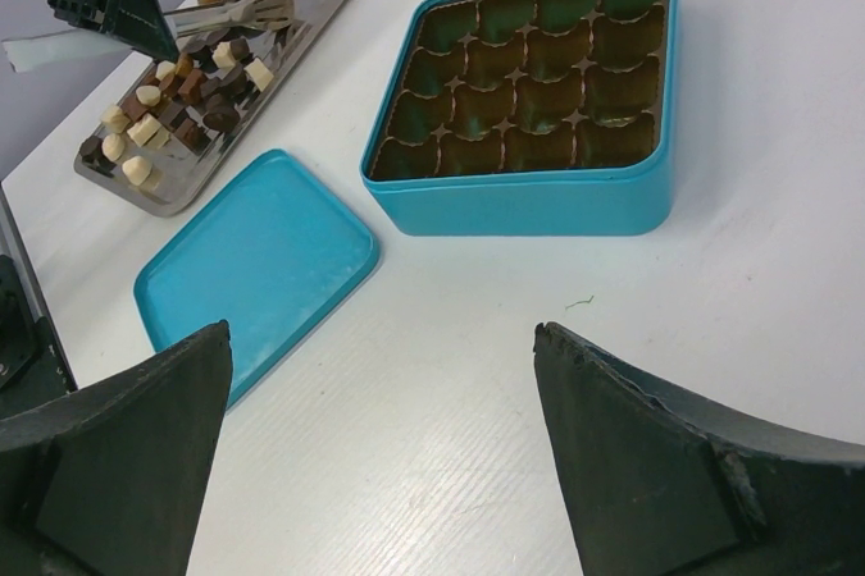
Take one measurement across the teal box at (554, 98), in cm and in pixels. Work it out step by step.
True size ≈ 18.5 cm
Endpoints: (385, 98), (673, 98)
Size in the image = 673 − 385 = 288 px
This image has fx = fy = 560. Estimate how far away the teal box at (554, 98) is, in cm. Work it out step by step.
Distance = focal length × true size / size in the image = 560 × 18.5 / 288 = 36.0 cm
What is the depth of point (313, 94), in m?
0.534
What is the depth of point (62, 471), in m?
0.072
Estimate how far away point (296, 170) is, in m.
0.481
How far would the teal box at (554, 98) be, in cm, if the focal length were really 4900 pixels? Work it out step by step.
Distance = focal length × true size / size in the image = 4900 × 18.5 / 288 = 314.8 cm
